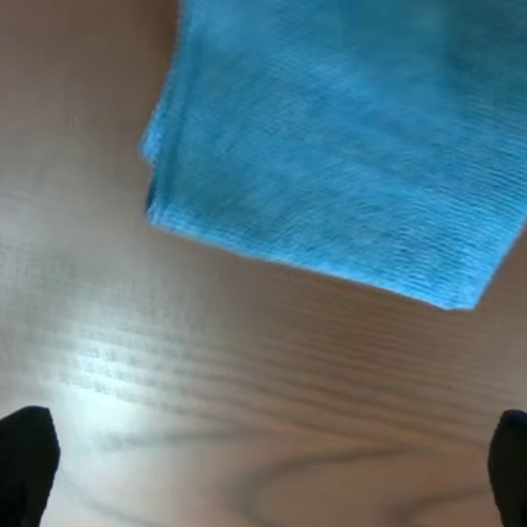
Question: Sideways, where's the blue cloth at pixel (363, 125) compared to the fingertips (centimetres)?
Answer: right by 3.5

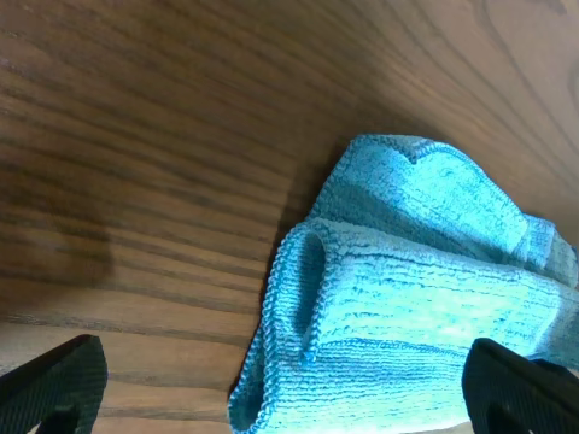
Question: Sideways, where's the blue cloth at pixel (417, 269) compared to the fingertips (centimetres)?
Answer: right by 5.6

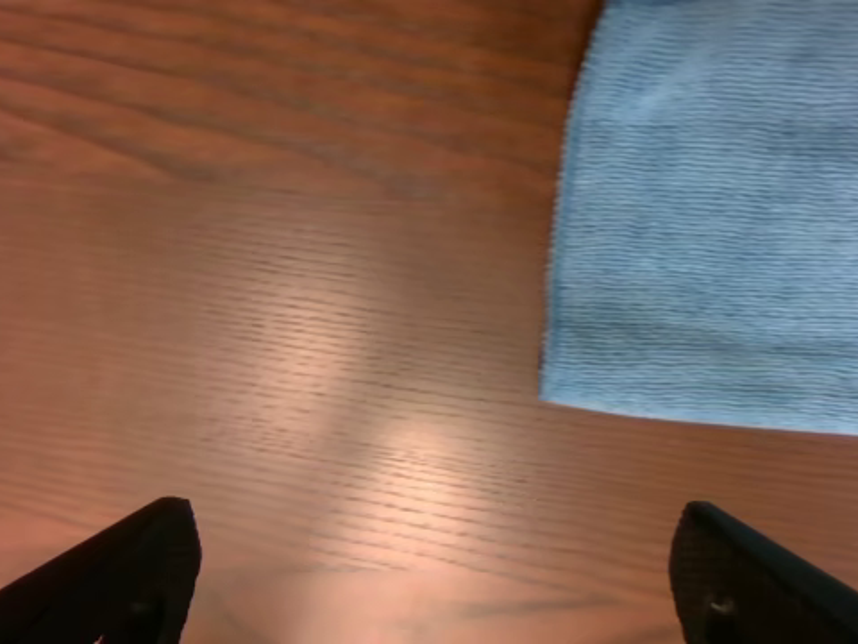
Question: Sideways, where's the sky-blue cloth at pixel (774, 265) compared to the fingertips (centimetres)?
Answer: right by 13.0

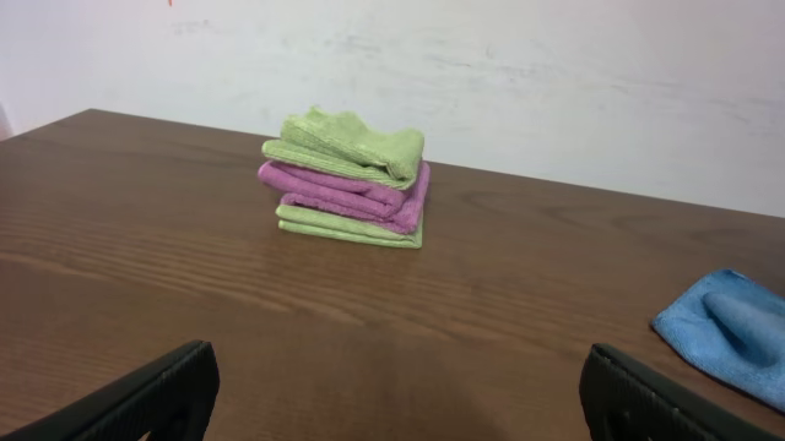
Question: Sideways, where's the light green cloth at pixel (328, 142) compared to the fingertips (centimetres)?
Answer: left by 6.6

